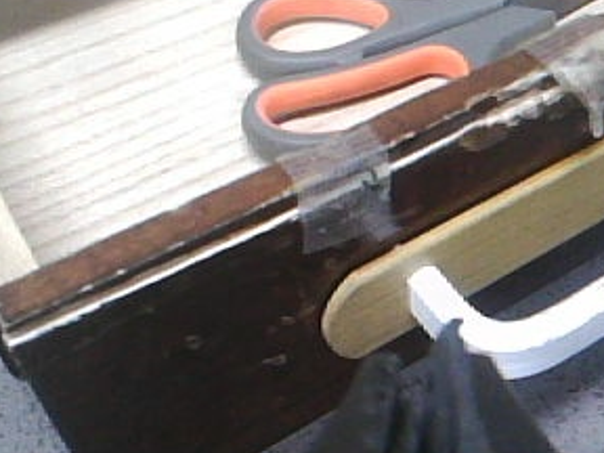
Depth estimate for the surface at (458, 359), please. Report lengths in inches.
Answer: ~4.5in
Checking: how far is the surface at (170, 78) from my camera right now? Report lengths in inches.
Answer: ~13.3in
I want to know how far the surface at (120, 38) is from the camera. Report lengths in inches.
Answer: ~14.0in
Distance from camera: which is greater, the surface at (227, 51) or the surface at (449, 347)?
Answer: the surface at (227, 51)
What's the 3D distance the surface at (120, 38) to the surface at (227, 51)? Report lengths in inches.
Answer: ~1.5in
